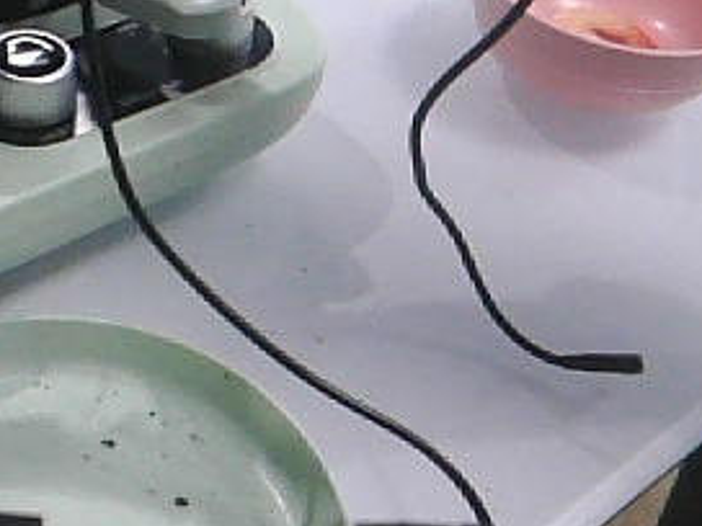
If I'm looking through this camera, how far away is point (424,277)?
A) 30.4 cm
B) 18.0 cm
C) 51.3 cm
C)

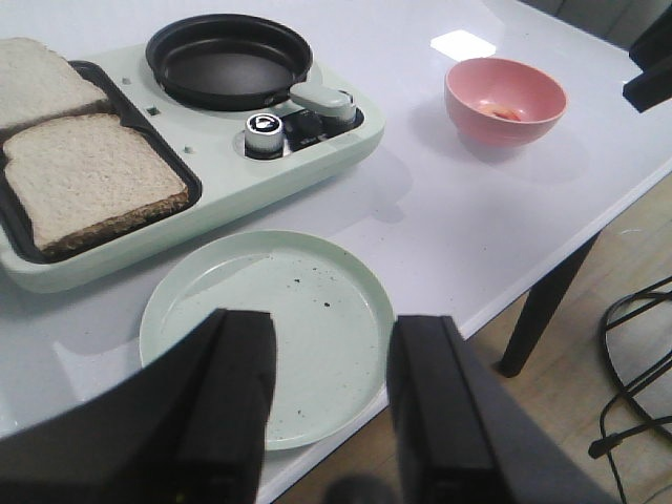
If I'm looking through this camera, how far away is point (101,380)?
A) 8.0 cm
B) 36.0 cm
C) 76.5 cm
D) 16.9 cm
B)

